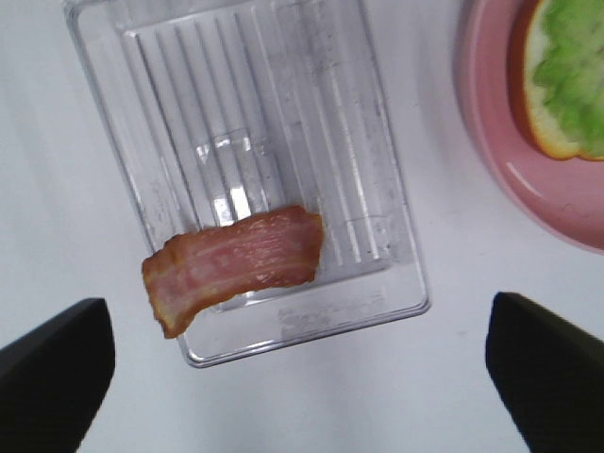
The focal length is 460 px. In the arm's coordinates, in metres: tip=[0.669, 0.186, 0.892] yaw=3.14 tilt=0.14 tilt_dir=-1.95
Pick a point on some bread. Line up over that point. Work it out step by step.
Bread: at (557, 42)
Spot straight below the gripper: (281, 198)
Gap right in the image: about 0.139 m
Gap up in the image: about 0.087 m
Image right, in the arm's axes = (cos(yaw), sin(yaw)) = (cos(3.14), sin(3.14)) = (-1.000, 0.002)
Image up, in the arm's axes = (-sin(yaw), cos(yaw)) = (-0.002, -1.000)
Move = gap right * image right + gap up * image up = 0.139 * (-1.000, 0.002) + 0.087 * (-0.002, -1.000) = (-0.139, -0.087) m
Goal = tip + move = (0.669, 0.186) + (-0.139, -0.087) = (0.530, 0.099) m
Length of the move = sqrt((-0.139)^2 + (-0.087)^2) = 0.164 m
Lined up before the move (within 0.02 m)? 0.164 >= 0.02, so no
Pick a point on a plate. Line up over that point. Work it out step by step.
Plate: at (561, 192)
Spot straight below the gripper: (281, 198)
Gap right in the image: about 0.166 m
Gap up in the image: about 0.005 m
Image right, in the arm's axes = (cos(yaw), sin(yaw)) = (cos(3.14), sin(3.14)) = (-1.000, 0.002)
Image up, in the arm's axes = (-sin(yaw), cos(yaw)) = (-0.002, -1.000)
Move = gap right * image right + gap up * image up = 0.166 * (-1.000, 0.002) + 0.005 * (-0.002, -1.000) = (-0.166, -0.005) m
Goal = tip + move = (0.669, 0.186) + (-0.166, -0.005) = (0.503, 0.181) m
Length of the move = sqrt((-0.166)^2 + (-0.005)^2) = 0.166 m
Lined up before the move (within 0.02 m)? 0.166 >= 0.02, so no
